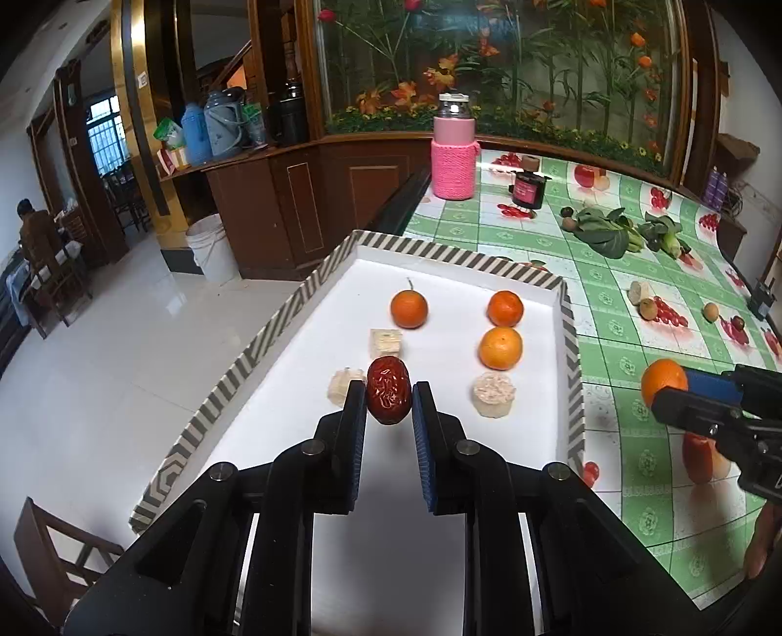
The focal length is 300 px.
Would the orange near (501,345) take up more of the picture if it were relocated to the dark red date's position?

yes

If someone said the orange near (501,345) is farther from the camera than the dark red date, would they be wrong or right?

right

